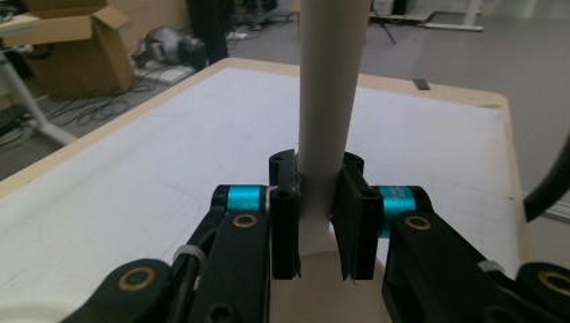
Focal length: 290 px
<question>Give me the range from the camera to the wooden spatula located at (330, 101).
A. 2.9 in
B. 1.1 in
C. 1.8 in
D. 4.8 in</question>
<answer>A.</answer>
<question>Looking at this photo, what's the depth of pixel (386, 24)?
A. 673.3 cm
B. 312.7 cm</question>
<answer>B.</answer>
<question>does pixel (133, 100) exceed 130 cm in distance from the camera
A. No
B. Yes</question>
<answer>B.</answer>
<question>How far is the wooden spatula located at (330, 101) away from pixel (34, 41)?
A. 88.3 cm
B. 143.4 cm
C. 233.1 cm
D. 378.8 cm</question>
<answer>C.</answer>
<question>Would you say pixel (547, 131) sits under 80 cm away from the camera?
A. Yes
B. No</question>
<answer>B.</answer>
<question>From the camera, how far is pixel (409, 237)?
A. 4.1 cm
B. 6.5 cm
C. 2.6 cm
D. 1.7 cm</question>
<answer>B.</answer>
